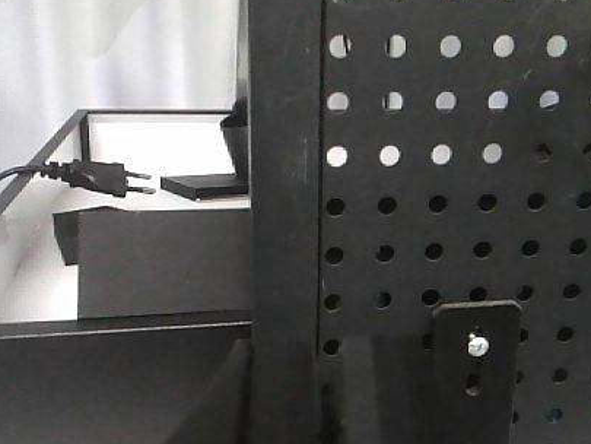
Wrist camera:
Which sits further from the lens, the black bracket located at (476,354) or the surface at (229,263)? the surface at (229,263)
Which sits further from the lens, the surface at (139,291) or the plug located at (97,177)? the plug located at (97,177)
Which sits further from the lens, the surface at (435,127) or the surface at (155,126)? the surface at (155,126)
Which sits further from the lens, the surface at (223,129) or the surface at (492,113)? the surface at (223,129)
